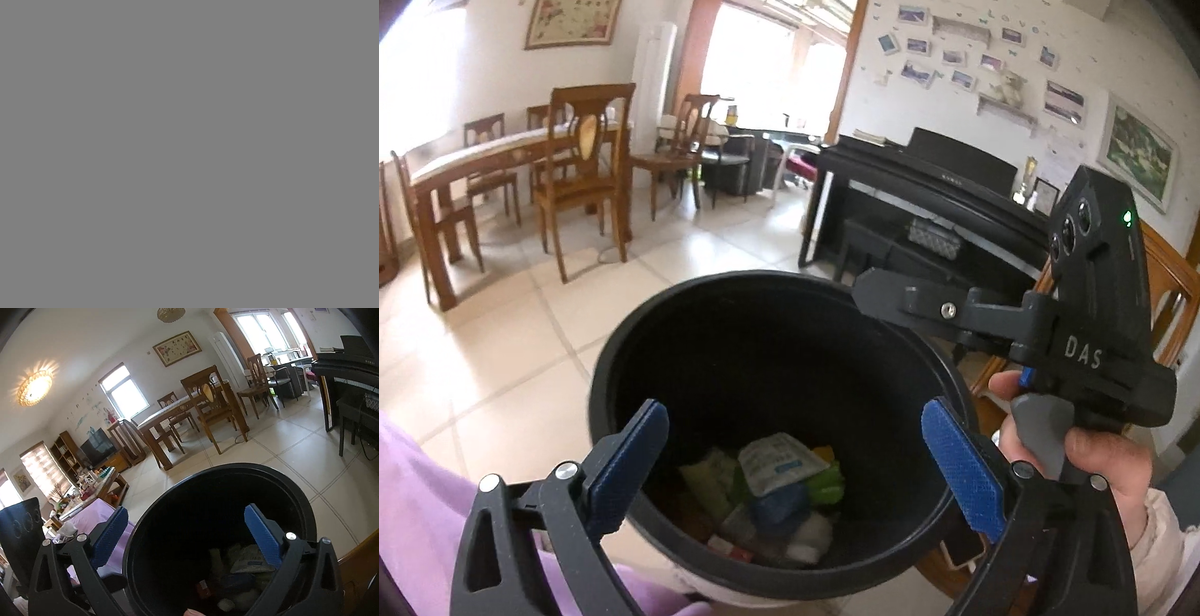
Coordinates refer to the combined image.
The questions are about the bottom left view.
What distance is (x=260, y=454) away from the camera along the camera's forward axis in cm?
135.3

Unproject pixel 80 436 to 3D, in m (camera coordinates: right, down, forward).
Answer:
(-2.976, -0.856, 3.287)

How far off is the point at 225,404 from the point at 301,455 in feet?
3.342

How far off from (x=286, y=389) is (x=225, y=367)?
137.3 centimetres

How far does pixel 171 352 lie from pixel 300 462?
3252 millimetres

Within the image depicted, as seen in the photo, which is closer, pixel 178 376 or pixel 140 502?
pixel 140 502

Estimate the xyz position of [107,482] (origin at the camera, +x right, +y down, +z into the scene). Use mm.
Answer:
(-1180, 222, 1953)

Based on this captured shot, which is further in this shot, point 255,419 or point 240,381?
point 240,381

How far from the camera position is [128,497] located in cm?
212.9

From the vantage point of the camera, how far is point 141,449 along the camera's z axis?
3.326m

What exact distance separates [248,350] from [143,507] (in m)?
3.578

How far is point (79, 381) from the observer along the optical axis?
2.583 metres

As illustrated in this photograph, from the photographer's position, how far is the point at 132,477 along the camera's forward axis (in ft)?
9.053

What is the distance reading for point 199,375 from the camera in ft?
4.218

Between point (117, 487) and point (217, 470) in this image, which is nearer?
point (217, 470)

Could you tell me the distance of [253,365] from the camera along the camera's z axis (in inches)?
70.74

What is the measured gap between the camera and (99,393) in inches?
112.37
